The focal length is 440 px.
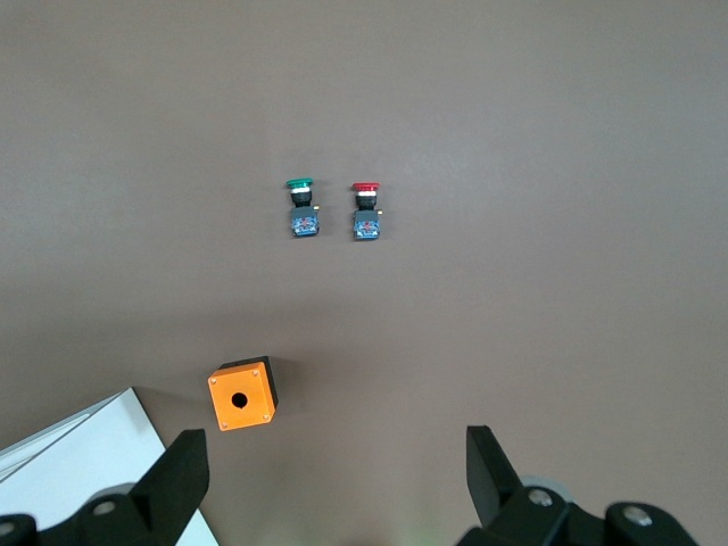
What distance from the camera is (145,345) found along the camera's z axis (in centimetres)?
65.6

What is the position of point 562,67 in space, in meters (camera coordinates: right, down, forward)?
(0.276, -0.292, 0.615)

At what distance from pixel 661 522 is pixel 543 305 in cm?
59.5

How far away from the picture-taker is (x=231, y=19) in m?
0.60

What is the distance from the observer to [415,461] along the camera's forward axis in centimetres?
67.9

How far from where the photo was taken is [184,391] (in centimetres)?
66.4

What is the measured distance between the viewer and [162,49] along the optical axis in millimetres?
609

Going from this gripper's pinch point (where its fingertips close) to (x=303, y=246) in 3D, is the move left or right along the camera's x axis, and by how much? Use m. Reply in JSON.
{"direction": "left", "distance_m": 0.082}

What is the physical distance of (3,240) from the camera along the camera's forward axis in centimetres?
63.6

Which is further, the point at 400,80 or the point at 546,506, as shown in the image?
the point at 400,80

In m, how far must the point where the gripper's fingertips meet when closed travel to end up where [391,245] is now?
0.49

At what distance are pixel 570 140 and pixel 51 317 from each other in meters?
0.80

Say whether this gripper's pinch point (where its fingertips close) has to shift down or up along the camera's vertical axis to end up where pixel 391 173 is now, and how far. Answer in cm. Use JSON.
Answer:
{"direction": "up", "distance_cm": 20.5}

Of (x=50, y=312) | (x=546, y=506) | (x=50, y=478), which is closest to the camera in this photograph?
(x=546, y=506)

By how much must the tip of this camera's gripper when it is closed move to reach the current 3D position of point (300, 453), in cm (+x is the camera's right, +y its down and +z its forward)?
(-9.1, 21.6, 51.3)

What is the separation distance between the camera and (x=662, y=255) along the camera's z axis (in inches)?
25.42

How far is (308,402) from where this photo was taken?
0.67 metres

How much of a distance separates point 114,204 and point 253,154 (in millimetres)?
215

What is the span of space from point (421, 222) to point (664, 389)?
45.5cm

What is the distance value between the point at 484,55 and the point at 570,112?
0.15m

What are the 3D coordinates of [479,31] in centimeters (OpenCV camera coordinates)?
(15.7, -34.0, 60.9)

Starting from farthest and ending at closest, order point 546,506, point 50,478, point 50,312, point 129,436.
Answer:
point 50,312 > point 129,436 > point 50,478 > point 546,506

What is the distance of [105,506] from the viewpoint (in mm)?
104

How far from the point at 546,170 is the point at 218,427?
2.035 feet

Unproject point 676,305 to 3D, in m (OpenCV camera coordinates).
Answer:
(0.464, 0.046, 0.654)

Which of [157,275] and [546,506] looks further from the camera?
[157,275]
